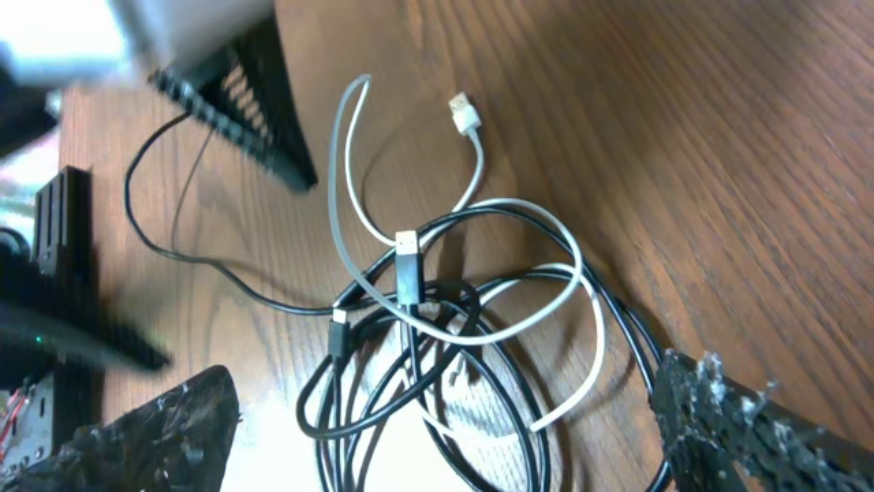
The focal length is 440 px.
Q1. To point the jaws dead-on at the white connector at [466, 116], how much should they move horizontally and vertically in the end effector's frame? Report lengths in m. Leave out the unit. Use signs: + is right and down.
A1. [+0.019, -0.030]

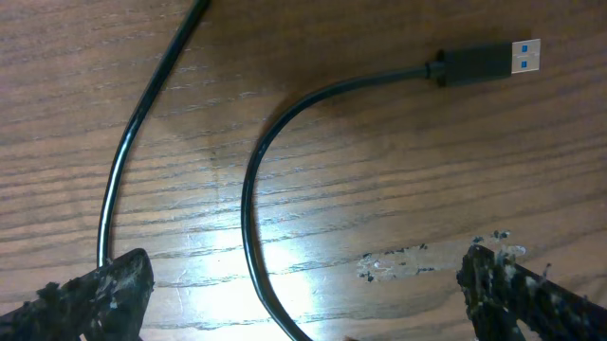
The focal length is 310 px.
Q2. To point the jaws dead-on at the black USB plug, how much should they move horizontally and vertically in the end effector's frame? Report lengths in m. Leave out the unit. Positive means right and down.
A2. [+0.074, -0.059]

